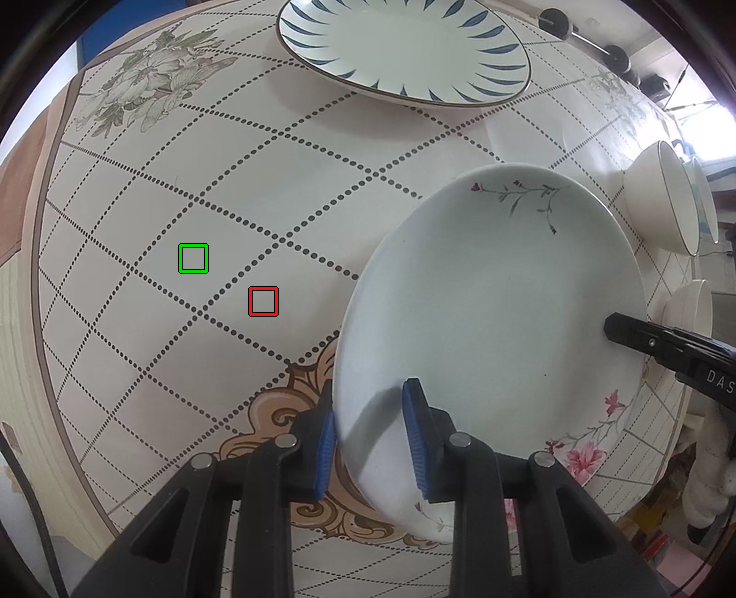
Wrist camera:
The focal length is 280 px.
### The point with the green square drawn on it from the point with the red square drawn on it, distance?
It comes to 5.0 cm.

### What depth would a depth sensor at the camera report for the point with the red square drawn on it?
It's about 13.9 cm away.

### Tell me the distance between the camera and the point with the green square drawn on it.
I'd say 13.3 cm.

